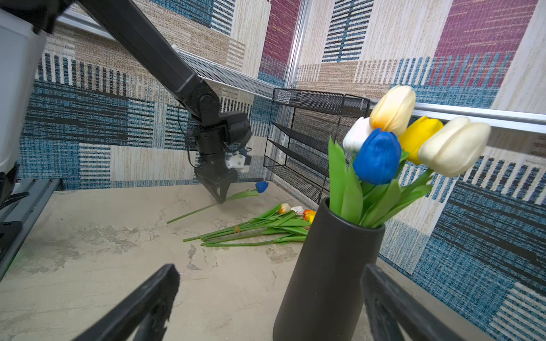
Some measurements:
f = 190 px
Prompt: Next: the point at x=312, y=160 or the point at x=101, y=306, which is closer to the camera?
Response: The point at x=101, y=306

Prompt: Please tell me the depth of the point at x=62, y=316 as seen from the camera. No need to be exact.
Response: ~25cm

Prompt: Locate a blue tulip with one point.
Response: x=262, y=186

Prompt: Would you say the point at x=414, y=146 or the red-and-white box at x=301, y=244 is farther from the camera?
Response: No red-and-white box in view

